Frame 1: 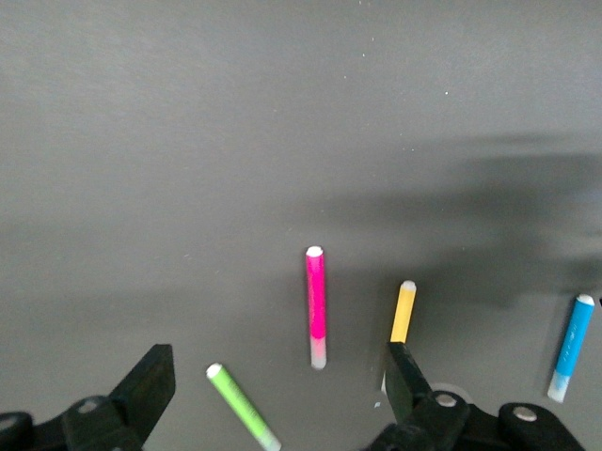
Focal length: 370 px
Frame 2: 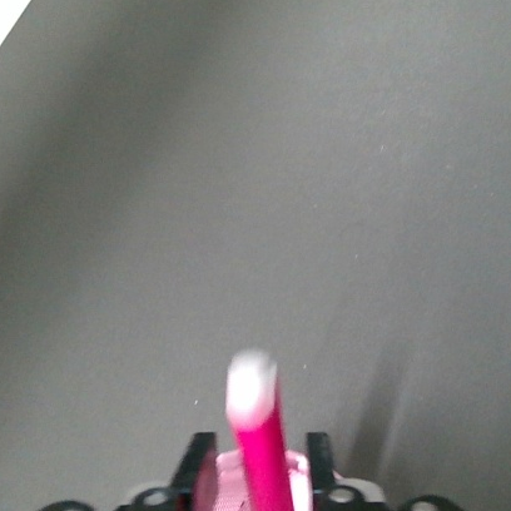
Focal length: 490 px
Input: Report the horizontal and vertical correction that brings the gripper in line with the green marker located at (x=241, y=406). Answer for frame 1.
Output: 5.7 centimetres to the left and 14.5 centimetres down
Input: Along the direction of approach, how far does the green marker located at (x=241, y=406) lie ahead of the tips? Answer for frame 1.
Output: 21.0 centimetres
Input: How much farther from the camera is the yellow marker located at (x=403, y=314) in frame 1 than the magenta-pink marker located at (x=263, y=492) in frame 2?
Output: 24.5 centimetres
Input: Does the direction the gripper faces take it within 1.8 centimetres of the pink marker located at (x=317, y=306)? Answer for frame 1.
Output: no
